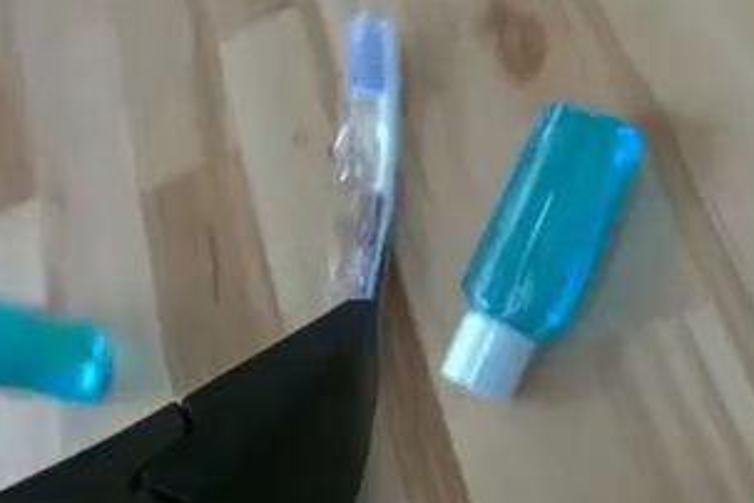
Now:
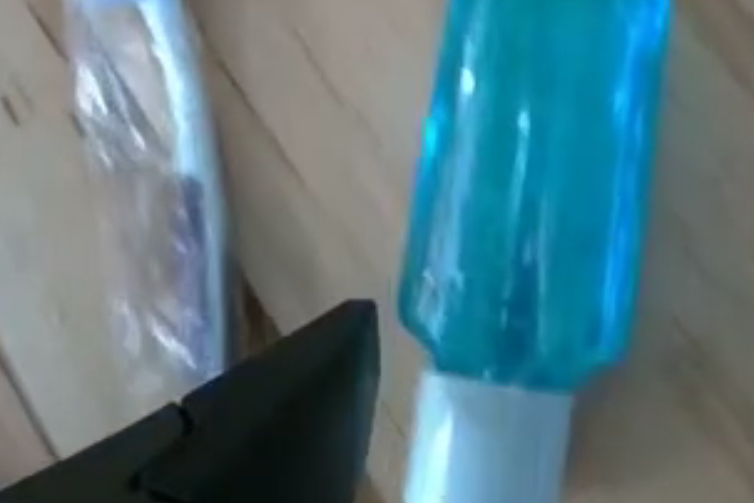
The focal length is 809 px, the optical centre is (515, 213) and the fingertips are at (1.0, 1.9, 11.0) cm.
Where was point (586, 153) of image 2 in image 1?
[565, 226]
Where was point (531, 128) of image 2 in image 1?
[549, 207]
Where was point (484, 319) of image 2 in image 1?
[502, 292]
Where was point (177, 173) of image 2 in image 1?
[374, 189]
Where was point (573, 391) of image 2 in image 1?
[537, 341]
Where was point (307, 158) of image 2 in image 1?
[440, 195]
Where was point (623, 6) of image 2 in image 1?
[614, 159]
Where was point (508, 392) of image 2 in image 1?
[507, 330]
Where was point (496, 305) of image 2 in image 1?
[509, 288]
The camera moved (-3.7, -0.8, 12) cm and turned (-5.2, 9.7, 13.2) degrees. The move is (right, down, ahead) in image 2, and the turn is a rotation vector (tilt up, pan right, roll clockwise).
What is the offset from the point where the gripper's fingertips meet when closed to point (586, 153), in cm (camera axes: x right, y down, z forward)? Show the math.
In image 1: (565, 226)
Lens distortion: small
With the camera's turn undone = (565, 226) rotated by (5.2, -9.7, -13.2) degrees = (422, 157)
Parallax in x = 422 - 586 = -164 px
Pixels from centre = 422 - 515 = -93 px
Depth = (focal length · move right - pixels from centre · move ahead) / parallax = (809 · (-3.7) - (-93) · 12) / (-164) = (-2993.3 - (-1116)) / (-164) = -1877.3 / (-164) = 11.4 cm
Right of the camera = (x - centre x) · depth / focal length = (586 - 515) · 11.4 / 809 = 1.0 cm
Down from the camera = (y - centre y) · depth / focal length = (153 - 213) · 11.4 / 809 = -0.8 cm
From the fingertips = (right, down, depth) - fingertips = (1.0, -0.8, 11.4) - (1.0, 1.9, 11.0) = (0.0, -2.7, 0.4) cm
Is that point where the fingertips would close? no
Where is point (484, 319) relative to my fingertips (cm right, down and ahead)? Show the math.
In image 1: (502, 292)
Lens distortion: small
With the camera's turn undone = (502, 292) rotated by (5.2, -9.7, -13.2) degrees = (375, 236)
Parallax in x = 375 - 484 = -109 px
Pixels from centre = 375 - 515 = -140 px
Depth = (focal length · move right - pixels from centre · move ahead) / parallax = (809 · (-3.7) - (-140) · 12) / (-109) = (-2993.3 - (-1680)) / (-109) = -1313.3 / (-109) = 12.0 cm
Right of the camera = (x - centre x) · depth / focal length = (484 - 515) · 12.0 / 809 = -0.5 cm
Down from the camera = (y - centre y) · depth / focal length = (319 - 213) · 12.0 / 809 = 1.6 cm
From the fingertips = (right, down, depth) - fingertips = (-0.5, 1.6, 12.0) - (1.0, 1.9, 11.0) = (-1.5, -0.3, 1.0) cm
Is that point where the fingertips would close? maybe
